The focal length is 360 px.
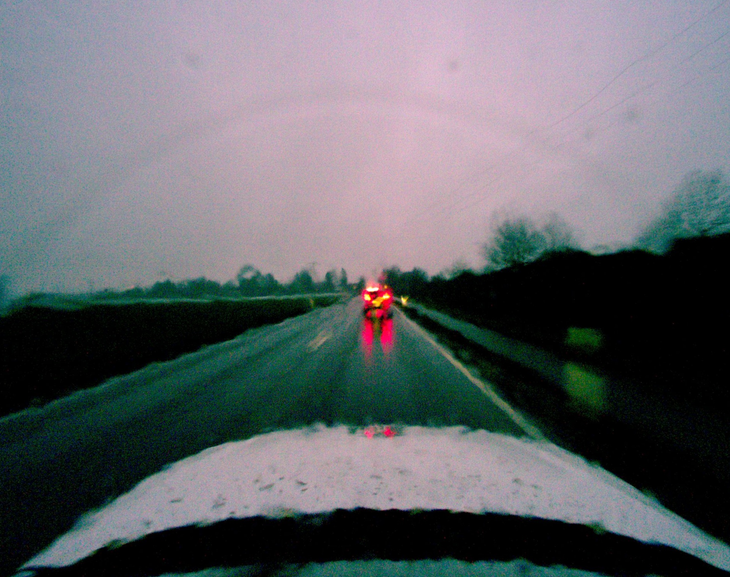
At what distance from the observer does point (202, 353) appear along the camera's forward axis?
10672 mm

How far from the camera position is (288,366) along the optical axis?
7538 millimetres

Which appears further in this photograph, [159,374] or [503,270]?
[503,270]

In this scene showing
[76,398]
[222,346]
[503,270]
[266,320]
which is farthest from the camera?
[503,270]

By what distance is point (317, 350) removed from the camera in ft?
32.4

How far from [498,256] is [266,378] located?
23.9 metres

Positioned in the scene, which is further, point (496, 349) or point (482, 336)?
point (482, 336)

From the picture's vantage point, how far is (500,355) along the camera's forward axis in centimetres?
853

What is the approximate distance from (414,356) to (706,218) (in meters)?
31.6

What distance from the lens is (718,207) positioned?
2607 centimetres

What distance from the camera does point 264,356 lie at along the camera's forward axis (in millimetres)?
8919

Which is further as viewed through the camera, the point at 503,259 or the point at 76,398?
the point at 503,259

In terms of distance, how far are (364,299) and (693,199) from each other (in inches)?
1046

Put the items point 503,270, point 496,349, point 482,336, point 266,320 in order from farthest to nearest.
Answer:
point 503,270 → point 266,320 → point 482,336 → point 496,349

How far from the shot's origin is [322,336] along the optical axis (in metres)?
12.1

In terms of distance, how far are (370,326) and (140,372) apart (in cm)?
1452

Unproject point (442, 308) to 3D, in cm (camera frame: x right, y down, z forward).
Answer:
(687, 169, 3179)

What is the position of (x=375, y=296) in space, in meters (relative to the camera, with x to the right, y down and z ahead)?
(0.67, 0.46, 21.53)

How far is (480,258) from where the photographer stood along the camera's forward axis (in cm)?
2742

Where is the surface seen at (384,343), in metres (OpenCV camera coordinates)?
(1.19, 3.19, 21.47)

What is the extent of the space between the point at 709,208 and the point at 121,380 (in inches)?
1451

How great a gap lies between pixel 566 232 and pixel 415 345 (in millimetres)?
27177

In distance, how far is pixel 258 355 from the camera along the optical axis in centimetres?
892
